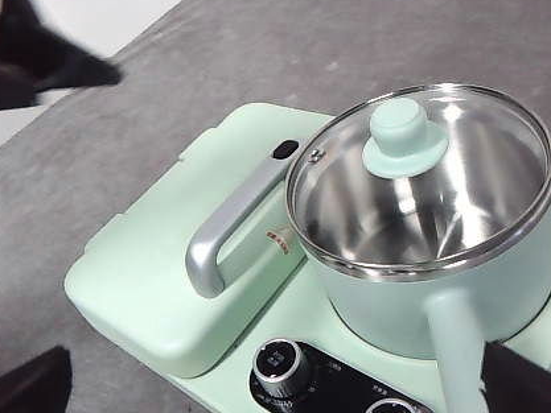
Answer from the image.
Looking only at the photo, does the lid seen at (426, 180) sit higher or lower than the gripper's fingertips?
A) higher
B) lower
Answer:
A)
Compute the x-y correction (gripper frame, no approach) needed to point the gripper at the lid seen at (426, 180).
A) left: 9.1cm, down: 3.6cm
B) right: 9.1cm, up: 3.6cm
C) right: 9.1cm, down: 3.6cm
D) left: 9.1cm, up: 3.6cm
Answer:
C)
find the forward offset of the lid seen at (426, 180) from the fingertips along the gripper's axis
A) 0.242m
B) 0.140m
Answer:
A)
